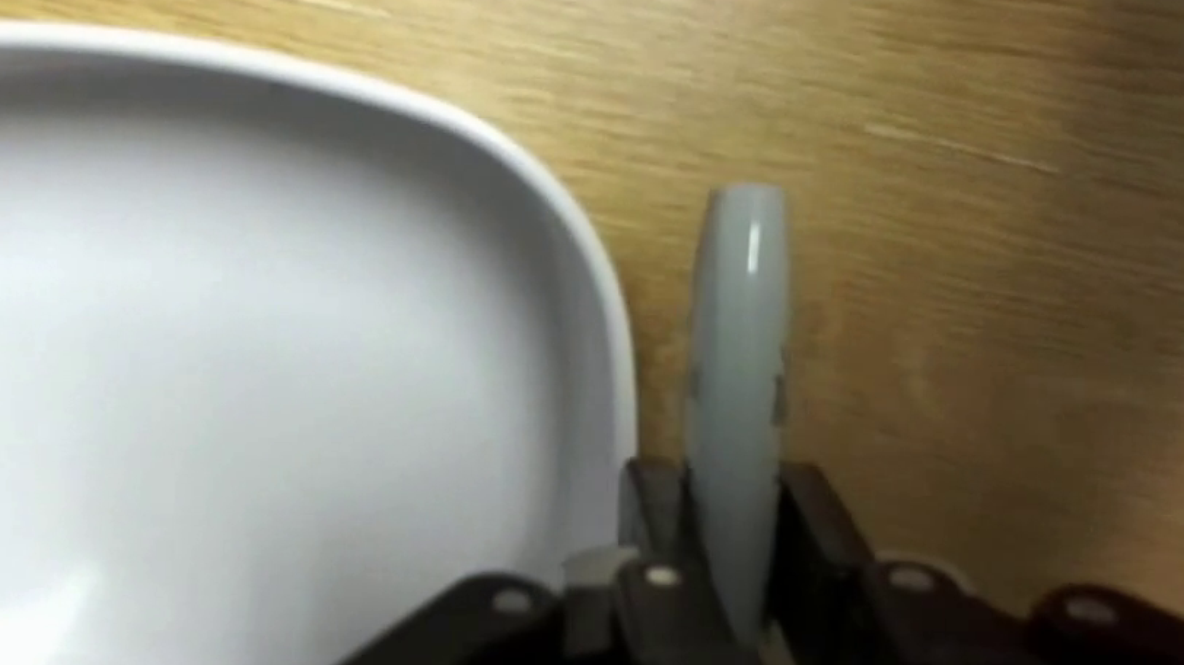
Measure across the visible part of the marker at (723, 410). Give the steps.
Real span ≈ 1.3 cm
Edge pixels: (687, 408), (779, 414)
Apparent span = √((779 − 687)² + (414 − 408)²) = 92 px
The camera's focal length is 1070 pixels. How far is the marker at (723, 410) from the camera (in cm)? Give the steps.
Distance from the camera = focal length × real span / apparent span = 1070 × 1.3 / 92 = 15.1 cm
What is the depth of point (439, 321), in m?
0.236
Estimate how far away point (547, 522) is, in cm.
24.9
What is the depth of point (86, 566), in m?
0.258
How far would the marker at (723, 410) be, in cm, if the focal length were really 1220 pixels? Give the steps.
Distance from the camera = focal length × real span / apparent span = 1220 × 1.3 / 92 = 17.2 cm
